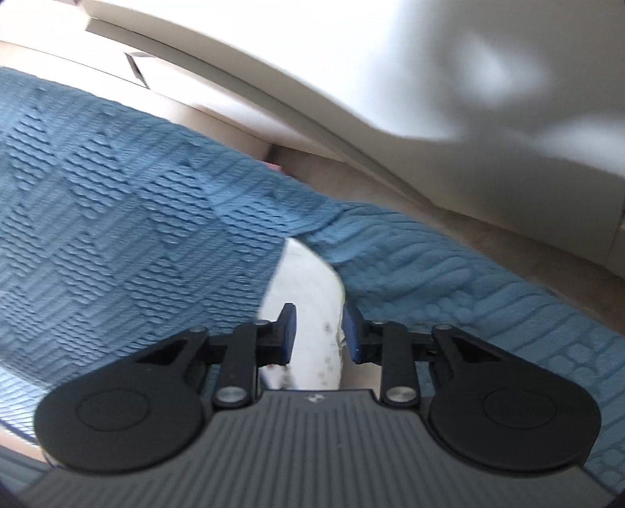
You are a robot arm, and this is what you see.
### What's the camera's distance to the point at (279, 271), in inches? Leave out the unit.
11.7

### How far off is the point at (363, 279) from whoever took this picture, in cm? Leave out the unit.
21.2

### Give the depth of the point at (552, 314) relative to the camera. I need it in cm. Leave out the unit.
10.1

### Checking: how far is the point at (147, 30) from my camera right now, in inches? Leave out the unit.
8.4

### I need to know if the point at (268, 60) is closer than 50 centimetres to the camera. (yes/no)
yes

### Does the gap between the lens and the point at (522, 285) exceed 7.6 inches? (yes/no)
no

